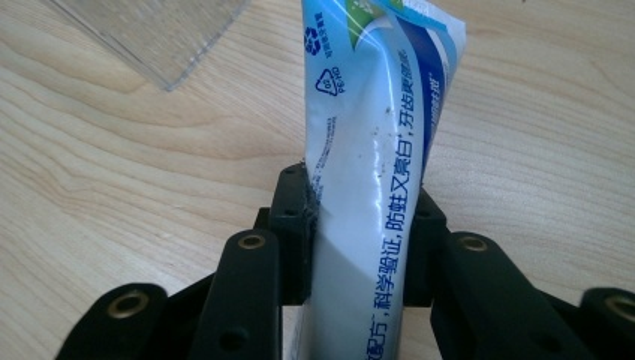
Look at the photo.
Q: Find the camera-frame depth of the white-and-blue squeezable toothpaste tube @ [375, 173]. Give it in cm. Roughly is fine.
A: 7 cm or so.
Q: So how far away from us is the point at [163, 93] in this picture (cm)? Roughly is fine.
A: Around 18 cm.
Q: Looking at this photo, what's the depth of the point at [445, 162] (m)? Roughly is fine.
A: Maybe 0.15 m.
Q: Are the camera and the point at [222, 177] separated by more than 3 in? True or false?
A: True
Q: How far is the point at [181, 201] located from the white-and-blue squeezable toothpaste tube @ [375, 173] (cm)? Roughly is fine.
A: About 13 cm.
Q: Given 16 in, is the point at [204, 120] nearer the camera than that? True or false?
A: True
